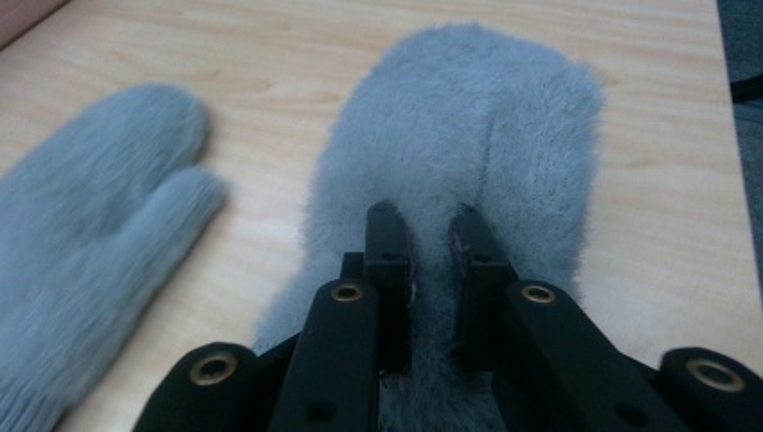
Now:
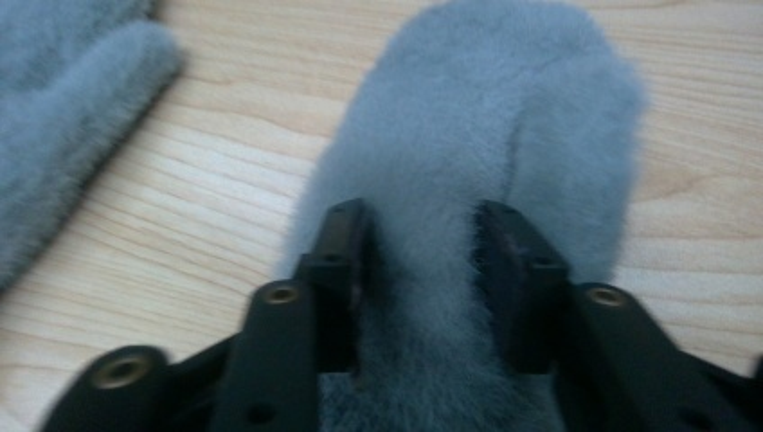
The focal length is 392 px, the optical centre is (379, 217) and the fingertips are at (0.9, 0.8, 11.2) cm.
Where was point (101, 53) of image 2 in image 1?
[164, 199]
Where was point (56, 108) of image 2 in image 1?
[127, 254]
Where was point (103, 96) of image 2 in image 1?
[162, 242]
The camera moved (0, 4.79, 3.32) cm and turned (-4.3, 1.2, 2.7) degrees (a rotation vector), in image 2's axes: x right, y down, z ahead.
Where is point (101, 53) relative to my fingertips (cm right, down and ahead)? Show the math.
Match in image 1: (164, 199)
Lens distortion: small
With the camera's turn undone = (164, 199) rotated by (4.3, -1.2, -2.7) degrees = (151, 180)
Parallax in y = 180 - 53 = 127 px
Pixels from centre = 180 - 217 = -37 px
Depth = (focal length * move down - pixels from centre * move ahead) / parallax = (392 * 4.79 - (-37) * 3.32) / 127 = (1877.68 - (-122.84)) / 127 = 2000.52 / 127 = 15.8 cm
Right of the camera: about -11.4 cm
Down from the camera: about -6.6 cm
From the fingertips = (right, down, depth) - fingertips = (-11.4, -6.6, 15.8) - (0.9, 0.8, 11.2) = (-12.3, -7.4, 4.6) cm
Between the fingers? no
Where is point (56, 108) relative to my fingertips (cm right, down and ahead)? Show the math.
Match in image 1: (127, 254)
Lens distortion: small
With the camera's turn undone = (127, 254) rotated by (4.3, -1.2, -2.7) degrees = (118, 237)
Parallax in y = 237 - 108 = 129 px
Pixels from centre = 237 - 217 = 20 px
Depth = (focal length * move down - pixels from centre * move ahead) / parallax = (392 * 4.79 - 20 * 3.32) / 129 = (1877.68 - 66.4) / 129 = 1811.28 / 129 = 14.0 cm
Right of the camera: about -11.7 cm
Down from the camera: about -3.9 cm
From the fingertips = (right, down, depth) - fingertips = (-11.7, -3.9, 14.0) - (0.9, 0.8, 11.2) = (-12.6, -4.7, 2.8) cm
Between the fingers? no
